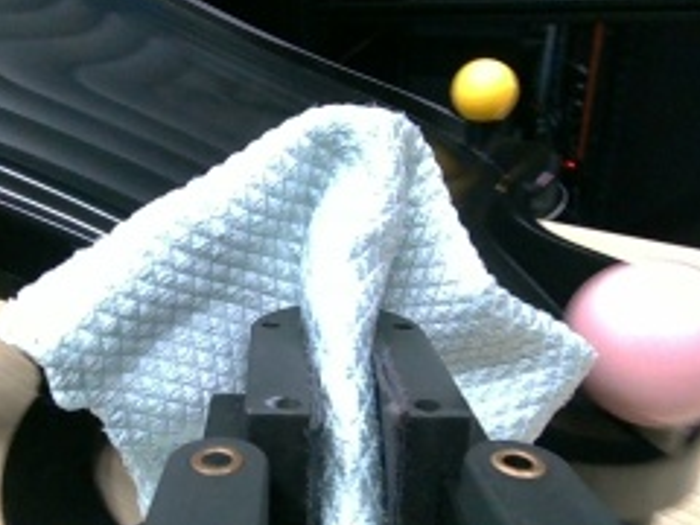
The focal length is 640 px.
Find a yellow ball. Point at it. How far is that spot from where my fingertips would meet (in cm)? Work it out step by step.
Where the fingertips would meet: at (317, 349), depth ~ 11.2 cm
Yellow ball: at (485, 91), depth ~ 31.2 cm
Forward = object depth - fingertip depth = 31.2 - 11.2 = 20.0 cm
Right of the fingertips ~ 9.9 cm
Down from the fingertips ~ -11.5 cm
Straight-line distance = sqrt(forward**2 + right**2 + down**2) = sqrt(20.0**2 + 9.9**2 + (-11.5)**2) = 25.1 cm
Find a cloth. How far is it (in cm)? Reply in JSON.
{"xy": [316, 228], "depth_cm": 9.7}
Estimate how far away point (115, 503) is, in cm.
27.0
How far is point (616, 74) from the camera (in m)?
1.52
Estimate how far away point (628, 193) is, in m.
1.53
